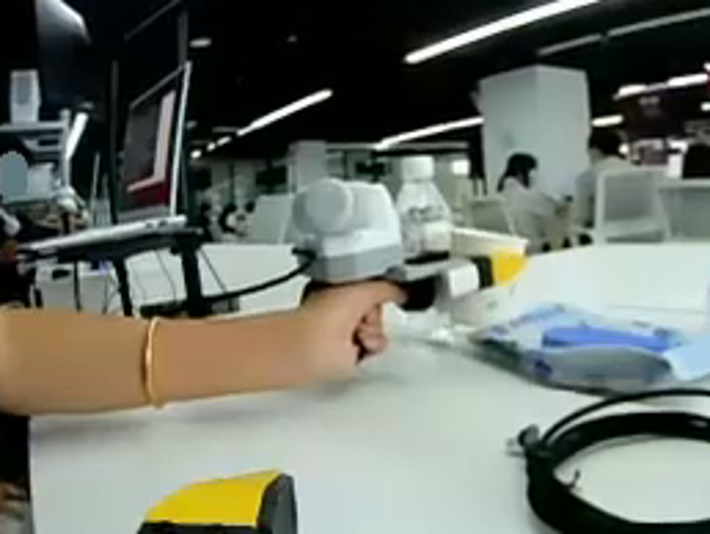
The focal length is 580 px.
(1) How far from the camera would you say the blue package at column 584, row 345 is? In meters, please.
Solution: 0.386 m.
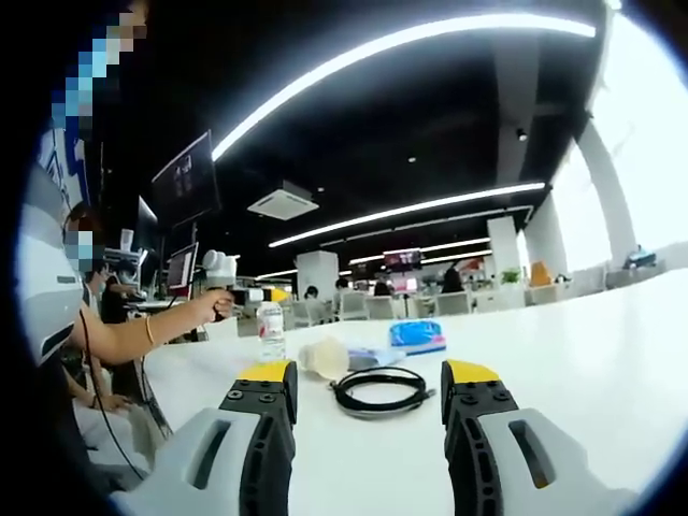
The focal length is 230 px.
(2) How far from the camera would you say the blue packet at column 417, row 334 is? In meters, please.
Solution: 0.512 m.
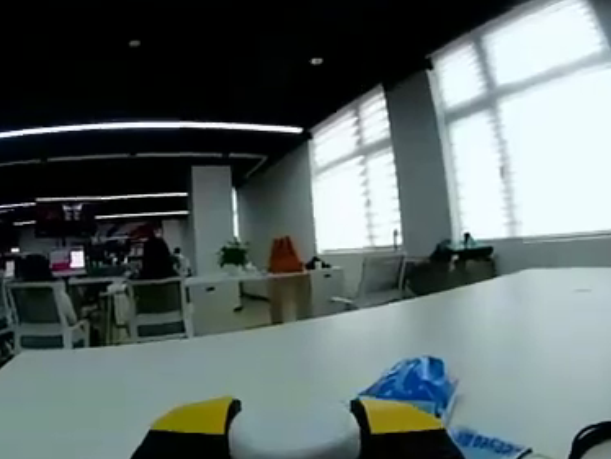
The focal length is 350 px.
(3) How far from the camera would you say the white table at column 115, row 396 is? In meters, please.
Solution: 0.471 m.
